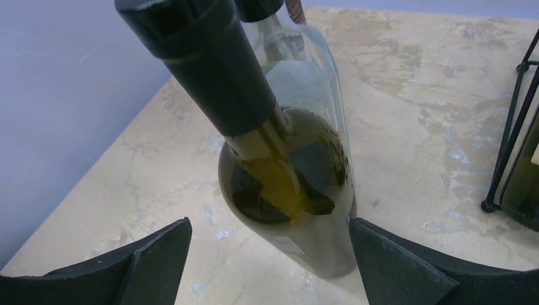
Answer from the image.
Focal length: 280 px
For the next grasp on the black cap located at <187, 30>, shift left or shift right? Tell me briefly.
From what I can see, left.
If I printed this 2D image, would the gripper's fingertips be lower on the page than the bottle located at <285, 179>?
Yes.
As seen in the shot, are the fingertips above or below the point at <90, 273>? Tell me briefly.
In the shot, the fingertips are above the point at <90, 273>.
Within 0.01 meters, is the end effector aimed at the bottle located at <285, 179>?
No.
